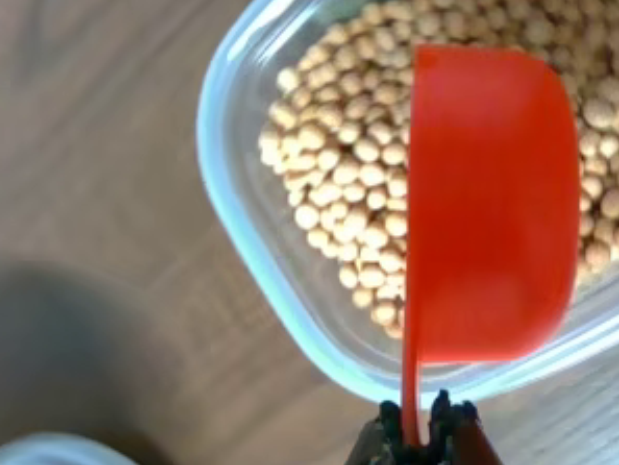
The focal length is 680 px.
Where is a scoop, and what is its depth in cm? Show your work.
Pixel: (490, 197)
Opposite edges: (410, 245), (577, 250)
Span in pixels = √((577 − 410)² + (250 − 245)²) = 167 px
Physical span ≈ 2.5 cm
Distance from the camera = focal length × physical span / span in pixels = 680 × 2.5 / 167 = 10.2 cm
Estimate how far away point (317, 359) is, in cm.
17.5
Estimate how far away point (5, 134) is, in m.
0.312
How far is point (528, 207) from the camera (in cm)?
9.7
